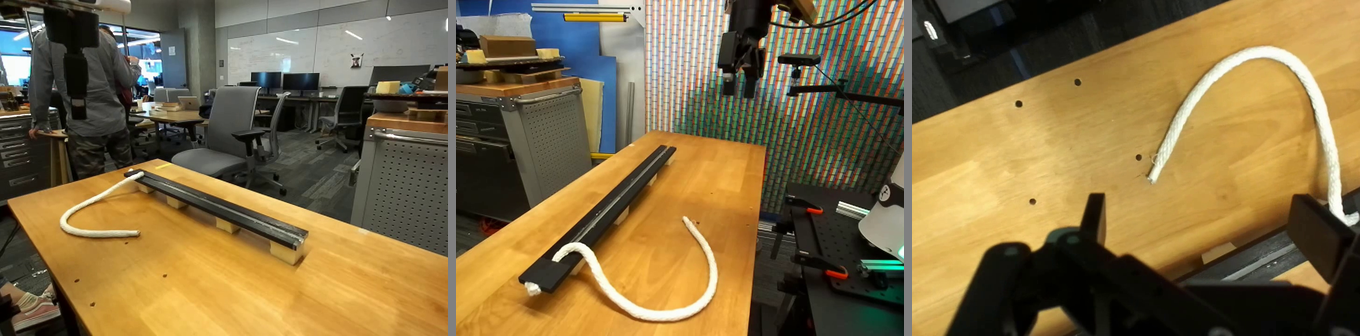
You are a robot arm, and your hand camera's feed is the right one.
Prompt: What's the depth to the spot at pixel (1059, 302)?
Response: Roughly 11.5 cm.

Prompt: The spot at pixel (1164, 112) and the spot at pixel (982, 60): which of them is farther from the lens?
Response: The spot at pixel (982, 60).

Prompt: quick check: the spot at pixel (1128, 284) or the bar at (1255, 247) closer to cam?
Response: The spot at pixel (1128, 284).

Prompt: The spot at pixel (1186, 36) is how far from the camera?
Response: Roughly 45.9 cm.

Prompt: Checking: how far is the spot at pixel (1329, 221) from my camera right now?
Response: Roughly 13.0 cm.

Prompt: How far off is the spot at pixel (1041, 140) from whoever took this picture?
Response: Roughly 45.6 cm.

